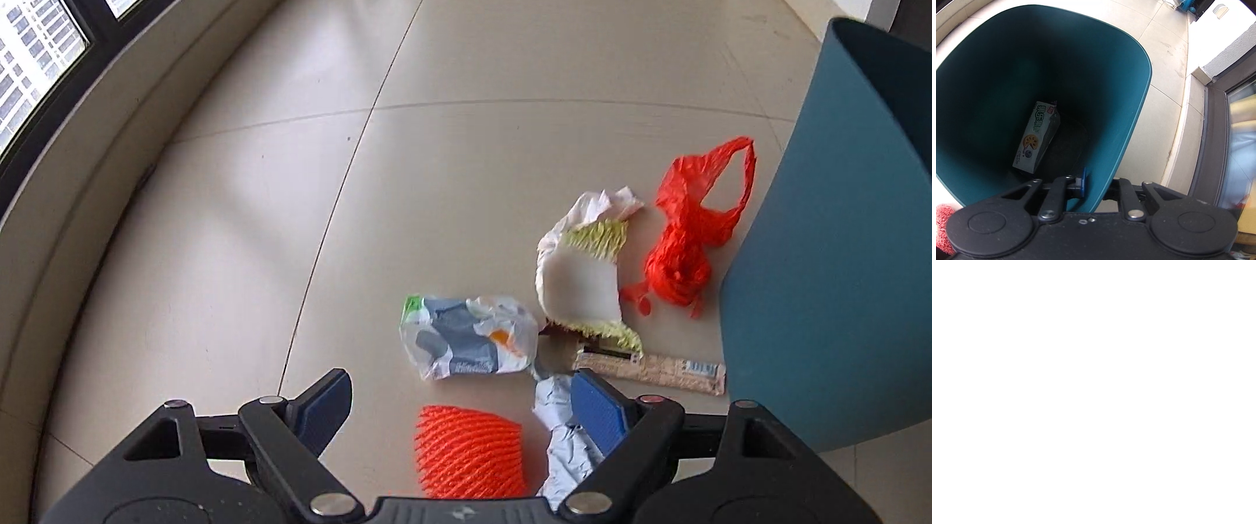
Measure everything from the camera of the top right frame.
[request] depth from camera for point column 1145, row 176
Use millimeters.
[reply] 374 millimeters.
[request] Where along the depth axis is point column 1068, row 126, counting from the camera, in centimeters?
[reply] 32 centimeters.
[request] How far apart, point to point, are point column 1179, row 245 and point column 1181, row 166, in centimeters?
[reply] 40 centimeters.
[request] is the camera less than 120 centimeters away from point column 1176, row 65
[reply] Yes.
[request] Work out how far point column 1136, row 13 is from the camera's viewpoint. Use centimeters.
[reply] 64 centimeters.
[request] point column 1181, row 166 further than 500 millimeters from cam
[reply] No.
